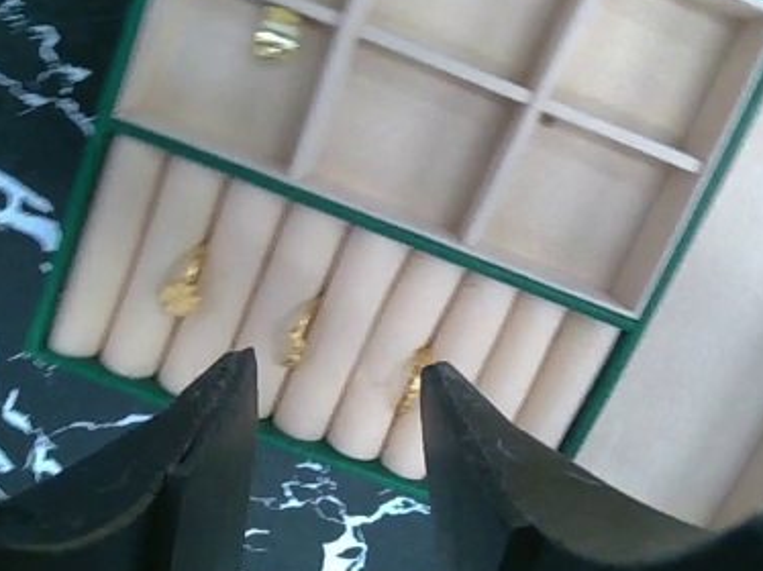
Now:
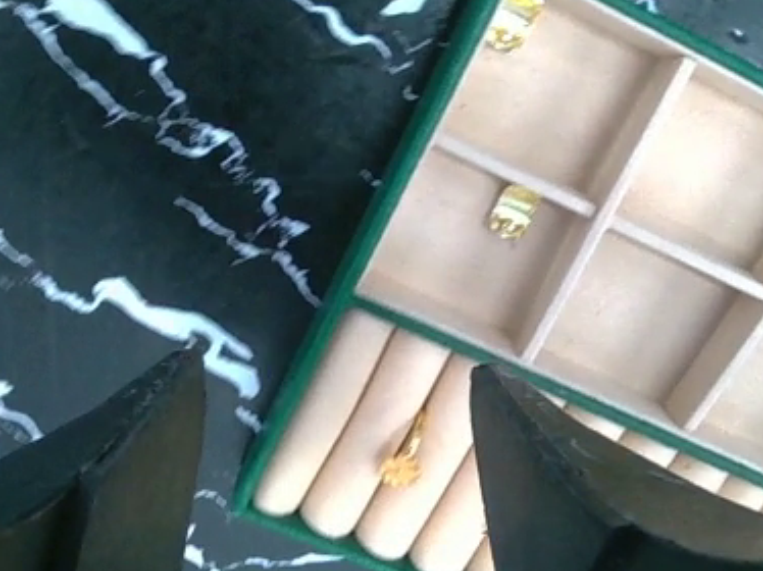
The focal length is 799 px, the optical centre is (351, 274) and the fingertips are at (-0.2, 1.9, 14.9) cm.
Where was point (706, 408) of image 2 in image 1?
[484, 220]
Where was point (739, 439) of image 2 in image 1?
[534, 260]
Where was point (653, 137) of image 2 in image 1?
out of view
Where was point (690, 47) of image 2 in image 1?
out of view
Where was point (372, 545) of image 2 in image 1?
[173, 385]
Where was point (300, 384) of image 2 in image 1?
[78, 217]
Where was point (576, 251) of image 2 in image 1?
[328, 62]
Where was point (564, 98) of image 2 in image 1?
out of view
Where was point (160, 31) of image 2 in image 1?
out of view
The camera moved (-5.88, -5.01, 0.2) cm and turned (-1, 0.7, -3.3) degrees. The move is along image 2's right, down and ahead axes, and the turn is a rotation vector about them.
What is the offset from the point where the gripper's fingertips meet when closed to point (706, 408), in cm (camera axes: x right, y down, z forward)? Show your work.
Same point in image 1: (484, 220)
Lens distortion: small
Corrected for the turn = (484, 220) rotated by (1, -0.7, 3.3) degrees = (477, 214)
Shift in x = 477 - 706 = -229 px
Pixels from centre = 477 - 351 = 126 px
Depth = (focal length * move right - pixels from centre * move ahead) / shift = (799 * (-5.88) - 126 * 0.2) / (-229) = (-4698.12 - 25.2) / (-229) = -4723.32 / (-229) = 20.6 cm
Right of the camera = (x - centre x) * depth / focal length = (706 - 351) * 20.6 / 799 = 9.2 cm
Down from the camera = (y - centre y) * depth / focal length = (408 - 274) * 20.6 / 799 = 3.5 cm
Offset = (right, down, depth) - fingertips = (9.2, 3.5, 20.6) - (-0.2, 1.9, 14.9) = (9.4, 1.6, 5.7) cm
Between the fingers? no
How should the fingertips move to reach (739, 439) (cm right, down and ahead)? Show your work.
Same point in image 1: (534, 260)
Lens distortion: small
Corrected for the turn = (534, 260) rotated by (1, -0.7, 3.3) degrees = (525, 256)
Shift in x = 525 - 739 = -214 px
Pixels from centre = 525 - 351 = 174 px
Depth = (focal length * move right - pixels from centre * move ahead) / shift = (799 * (-5.88) - 174 * 0.2) / (-214) = (-4698.12 - 34.8) / (-214) = -4732.92 / (-214) = 22.1 cm
Right of the camera = (x - centre x) * depth / focal length = (739 - 351) * 22.1 / 799 = 10.7 cm
Down from the camera = (y - centre y) * depth / focal length = (439 - 274) * 22.1 / 799 = 4.6 cm
Offset = (right, down, depth) - fingertips = (10.7, 4.6, 22.1) - (-0.2, 1.9, 14.9) = (10.9, 2.7, 7.2) cm
Between the fingers? no
